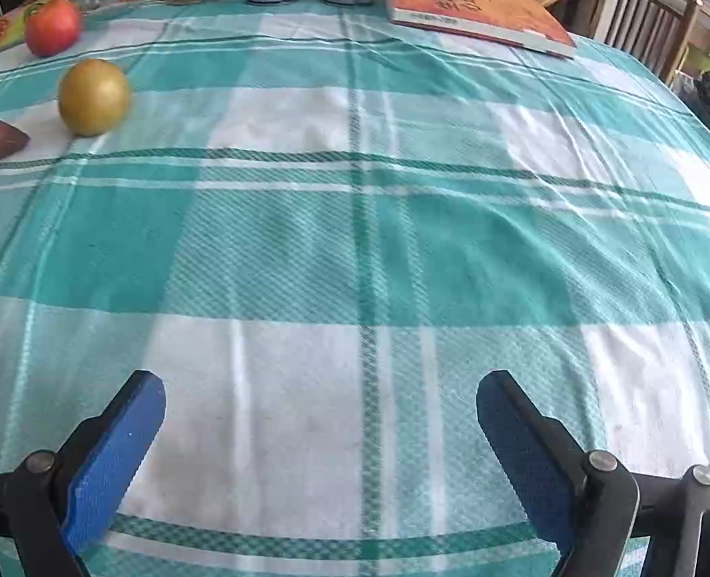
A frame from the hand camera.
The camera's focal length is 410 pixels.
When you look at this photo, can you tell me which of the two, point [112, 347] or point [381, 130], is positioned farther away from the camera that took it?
Point [381, 130] is farther.
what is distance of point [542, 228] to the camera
Looks like 18.9 centimeters.
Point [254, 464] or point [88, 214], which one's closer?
Point [254, 464] is closer to the camera.
